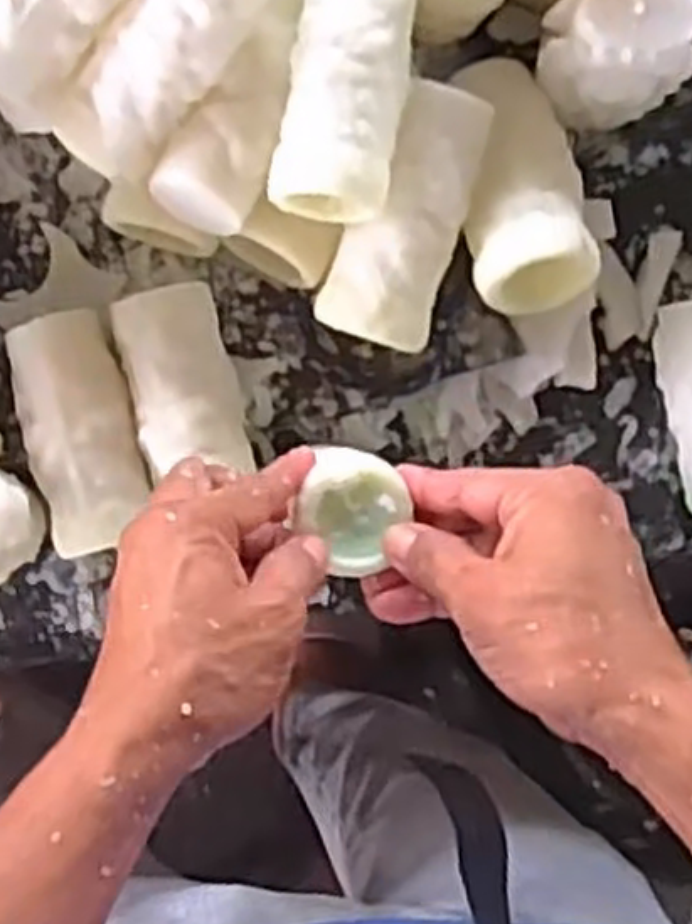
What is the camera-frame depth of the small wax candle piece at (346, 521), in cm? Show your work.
Edges: (353, 449), (353, 580)
Physical span parallel to the image plane ≈ 5.5 cm
Span in pixels = 580 - 449 = 131 px
Focal length ≈ 1210 px
Distance from the camera = focal length × physical span / span in pixels = 1210 × 5.5 / 131 = 50.8 cm
